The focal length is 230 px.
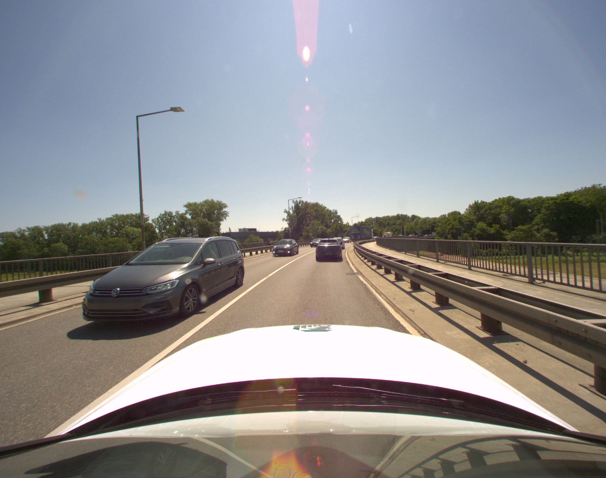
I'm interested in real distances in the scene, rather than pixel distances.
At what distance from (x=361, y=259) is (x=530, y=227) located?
317ft

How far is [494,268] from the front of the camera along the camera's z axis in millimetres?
7550

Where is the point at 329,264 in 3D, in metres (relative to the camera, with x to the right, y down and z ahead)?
(1.50, 1.39, 12.88)

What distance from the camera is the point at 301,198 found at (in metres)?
41.9

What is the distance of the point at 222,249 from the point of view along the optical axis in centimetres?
788

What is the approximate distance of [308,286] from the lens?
721cm

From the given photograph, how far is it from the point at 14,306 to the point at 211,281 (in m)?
4.84

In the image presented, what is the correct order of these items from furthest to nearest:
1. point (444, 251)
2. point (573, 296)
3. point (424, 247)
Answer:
point (424, 247), point (444, 251), point (573, 296)

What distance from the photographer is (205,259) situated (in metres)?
5.75

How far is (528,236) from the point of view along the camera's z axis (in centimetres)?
7739

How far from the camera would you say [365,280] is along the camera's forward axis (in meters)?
7.65

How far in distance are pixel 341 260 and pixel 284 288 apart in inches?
324

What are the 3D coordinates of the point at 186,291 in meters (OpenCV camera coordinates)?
(-2.37, 1.06, 4.79)

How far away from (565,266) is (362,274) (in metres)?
5.48

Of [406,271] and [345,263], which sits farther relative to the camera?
[345,263]

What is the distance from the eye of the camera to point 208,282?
552 cm

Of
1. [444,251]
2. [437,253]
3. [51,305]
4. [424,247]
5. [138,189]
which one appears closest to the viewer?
[51,305]

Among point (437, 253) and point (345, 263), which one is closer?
point (437, 253)

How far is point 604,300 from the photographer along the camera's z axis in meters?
3.99

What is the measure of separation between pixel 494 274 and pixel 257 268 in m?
9.69

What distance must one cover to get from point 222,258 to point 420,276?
4715mm

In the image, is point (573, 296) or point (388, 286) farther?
point (388, 286)

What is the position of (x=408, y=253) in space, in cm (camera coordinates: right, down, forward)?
(681, 92, 1481)
